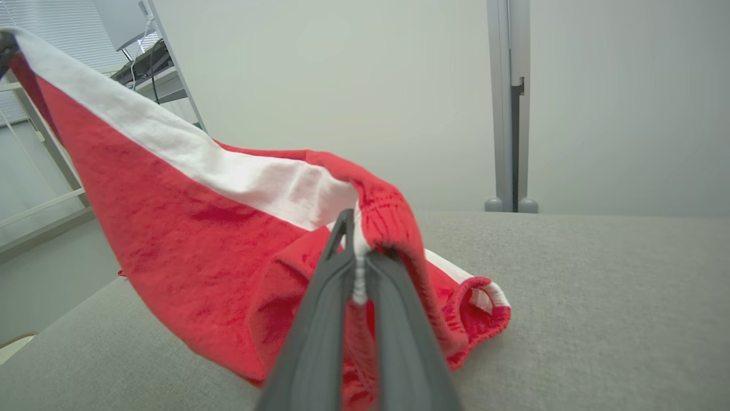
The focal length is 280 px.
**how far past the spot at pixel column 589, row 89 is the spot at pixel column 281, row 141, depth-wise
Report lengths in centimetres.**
40

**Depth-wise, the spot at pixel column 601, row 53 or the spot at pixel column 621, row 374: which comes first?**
spot at pixel column 621, row 374

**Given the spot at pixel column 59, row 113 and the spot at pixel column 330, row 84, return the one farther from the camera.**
spot at pixel column 330, row 84

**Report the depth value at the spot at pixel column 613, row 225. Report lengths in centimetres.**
31

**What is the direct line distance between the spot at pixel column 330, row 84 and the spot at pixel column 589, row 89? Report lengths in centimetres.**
55

